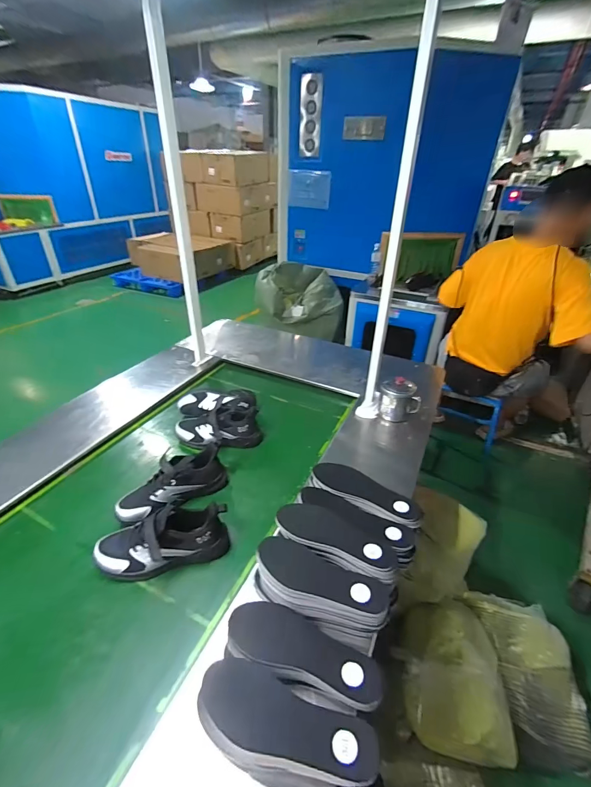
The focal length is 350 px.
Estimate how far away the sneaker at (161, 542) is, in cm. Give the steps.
Edges: (93, 560), (225, 524)
True size across the line of sight ≈ 26.0 cm
Size in pixels = sqrt((225 - 93)^2 + (560 - 524)^2) = 137 px
Distance from the camera = focal length * true size / size in pixels = 350 * 26.0 / 137 = 66.4 cm
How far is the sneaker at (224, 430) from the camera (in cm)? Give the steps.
Edges: (175, 428), (260, 428)
True size across the line of sight ≈ 23.3 cm
Size in pixels = 260 - 175 = 85 px
Distance from the camera = focal length * true size / size in pixels = 350 * 23.3 / 85 = 95.9 cm
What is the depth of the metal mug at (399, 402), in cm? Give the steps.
Edges: (399, 376), (399, 422)
True size across the line of sight ≈ 13.6 cm
Size in pixels = 422 - 376 = 46 px
Distance from the camera = focal length * true size / size in pixels = 350 * 13.6 / 46 = 103.5 cm
